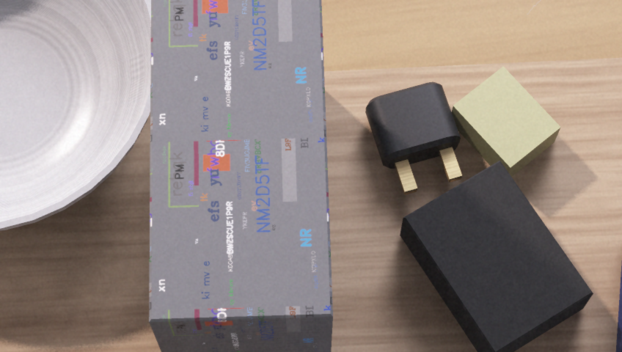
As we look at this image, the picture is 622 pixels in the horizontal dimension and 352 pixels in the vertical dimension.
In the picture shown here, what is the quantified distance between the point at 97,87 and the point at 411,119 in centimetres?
15.3

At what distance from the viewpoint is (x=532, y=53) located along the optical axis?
2.428 ft

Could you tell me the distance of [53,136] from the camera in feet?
2.36

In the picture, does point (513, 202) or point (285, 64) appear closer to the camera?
point (285, 64)

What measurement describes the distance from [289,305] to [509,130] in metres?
0.25

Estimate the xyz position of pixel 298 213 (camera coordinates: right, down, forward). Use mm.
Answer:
(-4, 12, 495)

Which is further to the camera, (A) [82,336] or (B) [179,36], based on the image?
(A) [82,336]

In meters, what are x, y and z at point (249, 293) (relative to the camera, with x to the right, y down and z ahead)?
(-0.020, 0.038, 0.486)

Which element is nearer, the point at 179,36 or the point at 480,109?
the point at 179,36

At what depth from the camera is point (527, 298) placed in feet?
2.19

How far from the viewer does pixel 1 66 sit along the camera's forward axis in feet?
2.40

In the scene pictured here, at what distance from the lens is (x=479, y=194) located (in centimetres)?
68.5

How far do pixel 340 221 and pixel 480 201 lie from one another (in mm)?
69

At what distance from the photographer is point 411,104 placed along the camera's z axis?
709 millimetres

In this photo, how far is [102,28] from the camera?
730mm

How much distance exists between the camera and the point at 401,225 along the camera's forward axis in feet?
2.33

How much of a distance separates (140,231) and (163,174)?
0.698ft
